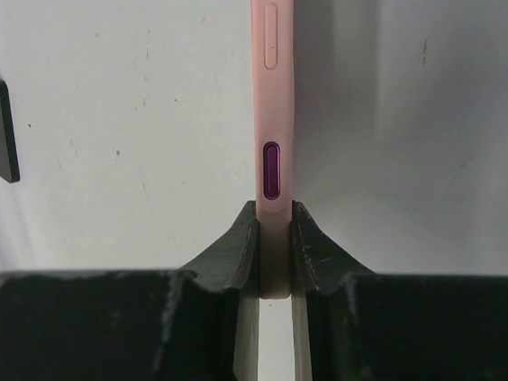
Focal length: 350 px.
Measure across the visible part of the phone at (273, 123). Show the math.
True size ≈ 1.2 cm
Edge pixels: (254, 123), (293, 123)
Size in the image = 293 - 254 = 39 px
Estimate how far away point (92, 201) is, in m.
0.312
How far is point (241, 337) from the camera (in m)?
0.067
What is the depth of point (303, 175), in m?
0.180
